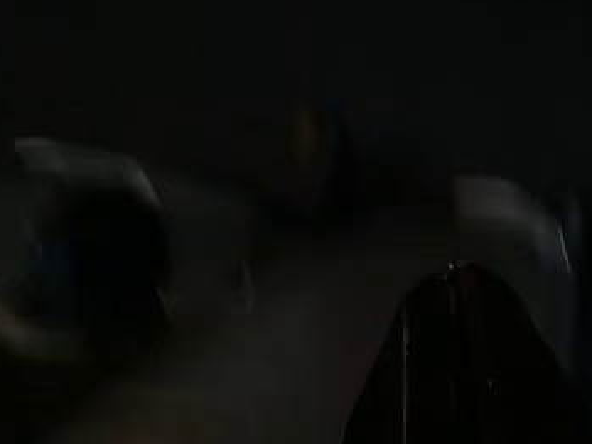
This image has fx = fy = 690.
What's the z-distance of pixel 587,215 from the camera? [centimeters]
57.6 cm

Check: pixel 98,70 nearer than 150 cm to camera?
yes

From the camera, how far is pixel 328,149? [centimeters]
66.3 cm

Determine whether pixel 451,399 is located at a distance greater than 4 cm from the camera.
yes

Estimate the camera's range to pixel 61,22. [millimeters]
812 mm

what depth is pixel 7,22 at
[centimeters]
84.0 cm

